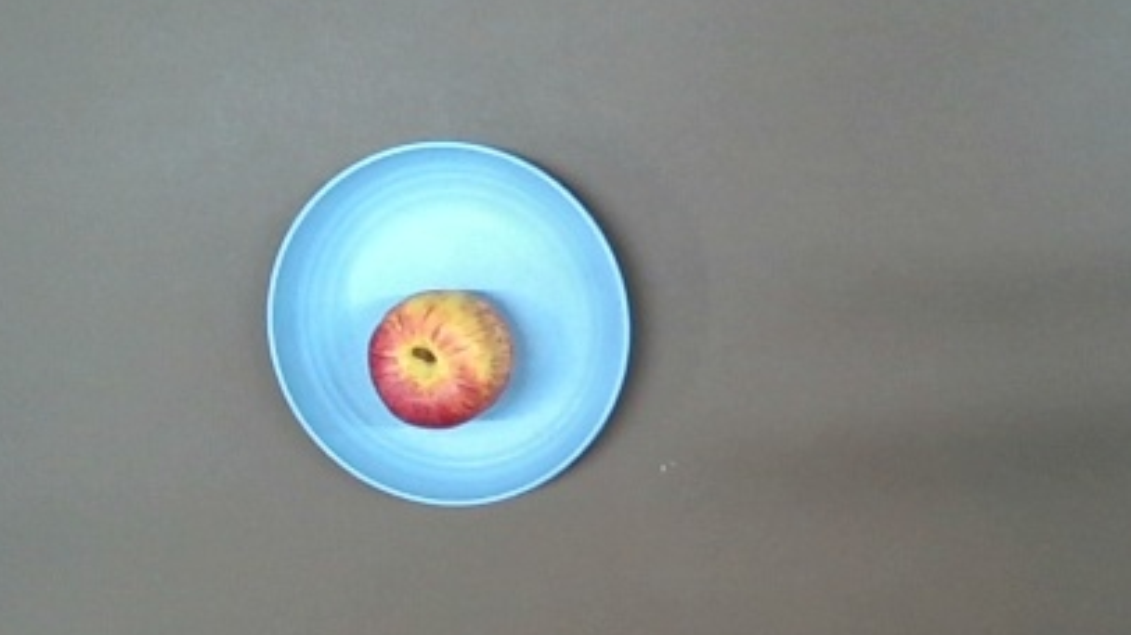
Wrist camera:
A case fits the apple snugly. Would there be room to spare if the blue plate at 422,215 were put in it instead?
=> no
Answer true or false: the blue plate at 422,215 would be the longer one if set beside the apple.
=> true
